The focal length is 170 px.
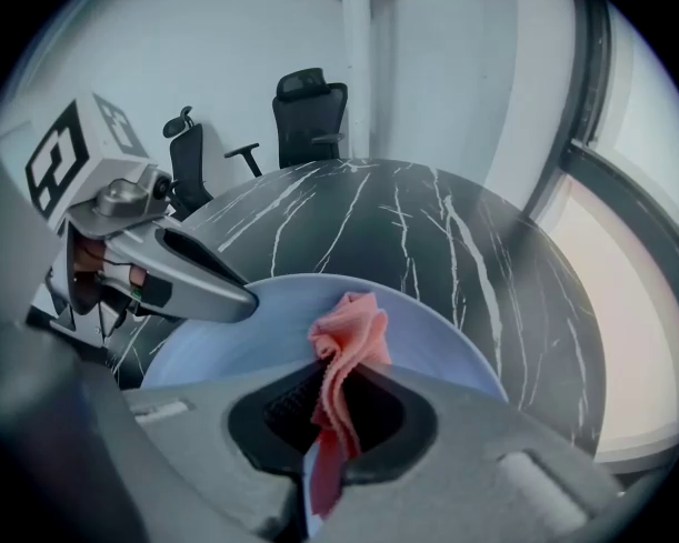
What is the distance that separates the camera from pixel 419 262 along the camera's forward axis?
0.567 feet

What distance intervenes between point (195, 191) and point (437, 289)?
133.4 cm

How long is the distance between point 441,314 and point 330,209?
8.23 inches

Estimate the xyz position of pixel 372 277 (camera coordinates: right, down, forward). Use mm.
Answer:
(33, 6, 164)

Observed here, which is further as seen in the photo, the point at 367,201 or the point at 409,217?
the point at 367,201

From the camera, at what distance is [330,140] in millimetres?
584

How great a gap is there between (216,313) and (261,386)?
0.220ft

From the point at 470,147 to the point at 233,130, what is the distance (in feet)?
4.546

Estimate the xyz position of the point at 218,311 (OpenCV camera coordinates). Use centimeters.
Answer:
(-8.3, 2.8, 9.9)

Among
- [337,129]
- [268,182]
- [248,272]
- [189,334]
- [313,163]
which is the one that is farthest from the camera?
[337,129]

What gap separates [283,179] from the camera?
36.7 centimetres

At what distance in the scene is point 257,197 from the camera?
31.3 cm

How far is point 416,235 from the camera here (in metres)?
0.201

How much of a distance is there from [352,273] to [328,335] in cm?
7.5

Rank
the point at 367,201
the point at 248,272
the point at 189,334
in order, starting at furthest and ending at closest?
the point at 367,201
the point at 248,272
the point at 189,334

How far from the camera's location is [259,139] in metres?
0.910

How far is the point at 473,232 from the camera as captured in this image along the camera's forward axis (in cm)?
20.2

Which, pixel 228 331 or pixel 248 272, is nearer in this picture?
pixel 228 331

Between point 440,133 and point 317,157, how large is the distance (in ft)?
2.456

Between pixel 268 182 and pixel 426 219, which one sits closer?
pixel 426 219

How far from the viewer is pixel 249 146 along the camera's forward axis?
2.437 ft

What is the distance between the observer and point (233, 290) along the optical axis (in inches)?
4.14

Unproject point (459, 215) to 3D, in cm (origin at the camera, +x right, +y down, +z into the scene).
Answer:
(19.5, -9.0, 23.0)
